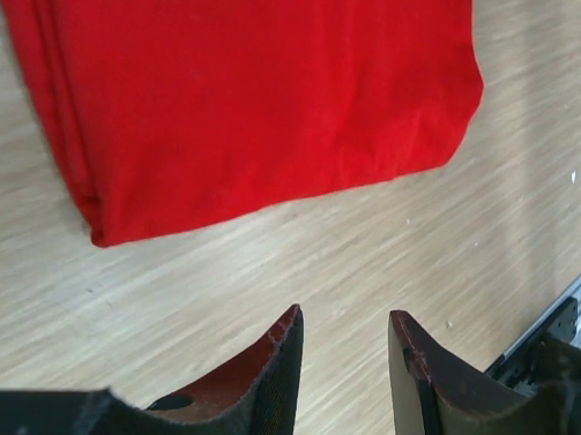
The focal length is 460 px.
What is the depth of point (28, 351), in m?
0.20
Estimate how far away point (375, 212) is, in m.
0.33
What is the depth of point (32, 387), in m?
0.21
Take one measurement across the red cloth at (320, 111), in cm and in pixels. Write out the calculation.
Actual size ≈ 23.8 cm
Edges: (37, 111), (474, 111)
Apparent size = 474 - 37 = 437 px
